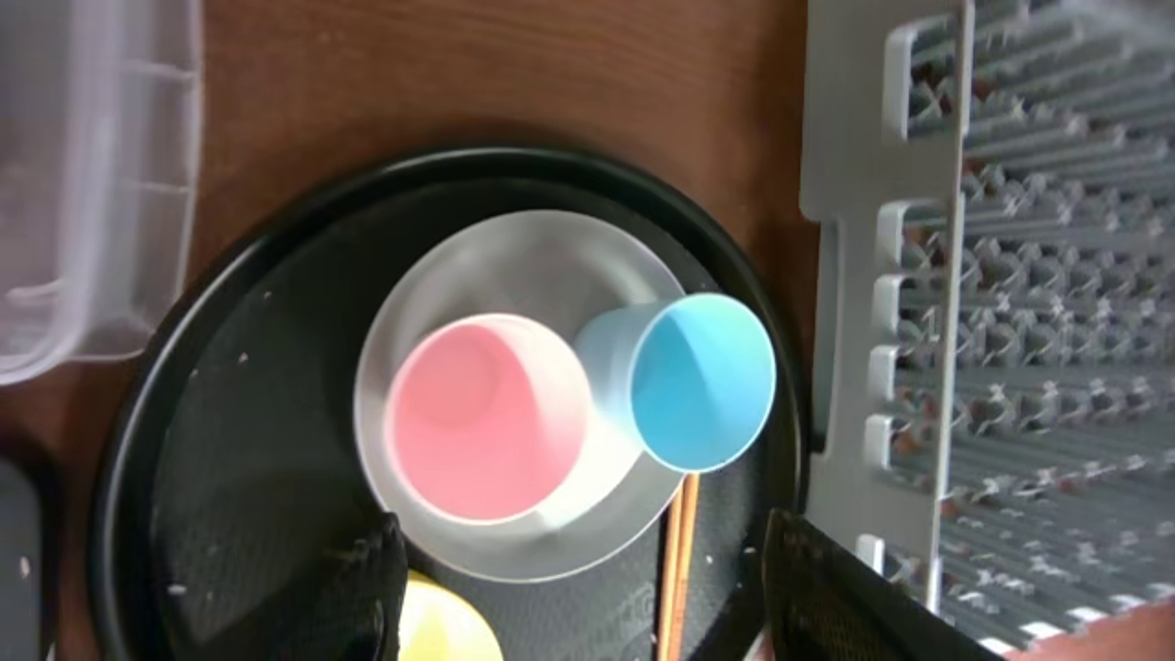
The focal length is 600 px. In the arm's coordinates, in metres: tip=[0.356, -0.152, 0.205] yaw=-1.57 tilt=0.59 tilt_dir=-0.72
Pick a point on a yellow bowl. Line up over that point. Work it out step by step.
Yellow bowl: at (447, 634)
Where the gripper would land: (409, 388)
Offset right in the picture ~ 0.011 m
Offset up in the picture ~ -0.104 m
Picture right, in the arm's axes = (cos(yaw), sin(yaw)) = (cos(-1.57), sin(-1.57)) = (0.001, -1.000)
Picture up, in the arm's axes = (-sin(yaw), cos(yaw)) = (1.000, 0.001)
Move = offset right * picture right + offset up * picture up = 0.011 * (0.001, -1.000) + (-0.104) * (1.000, 0.001) = (-0.104, -0.011) m
Goal = tip + move = (0.356, -0.152) + (-0.104, -0.011) = (0.252, -0.163) m
Distance to move = sqrt((-0.104)**2 + (-0.011)**2) = 0.105 m
Lined up before the move (within 0.02 m)? 0.105 >= 0.02, so no
